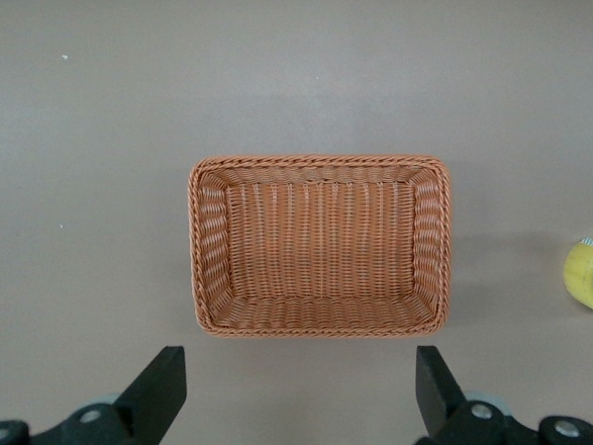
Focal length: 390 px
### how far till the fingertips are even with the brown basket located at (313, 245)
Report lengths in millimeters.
409

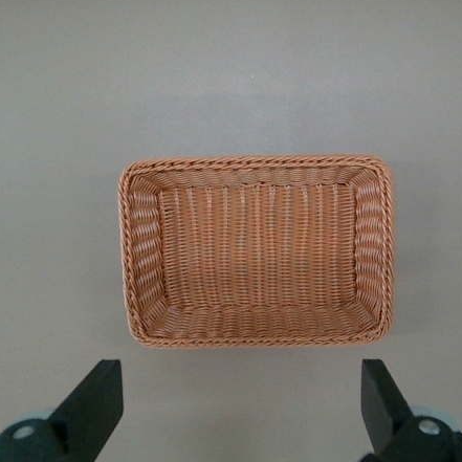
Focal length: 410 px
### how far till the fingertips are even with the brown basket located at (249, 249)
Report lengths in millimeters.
406

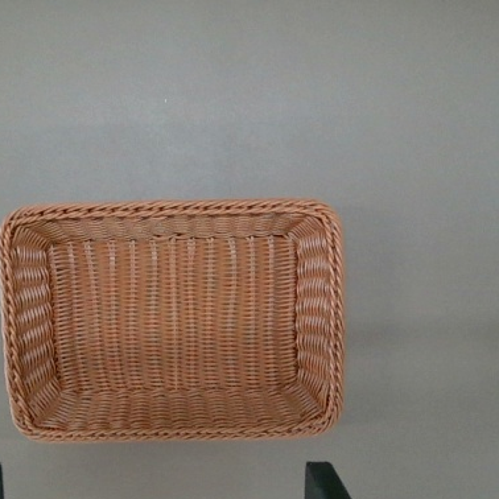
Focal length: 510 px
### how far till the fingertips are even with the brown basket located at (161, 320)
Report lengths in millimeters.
408

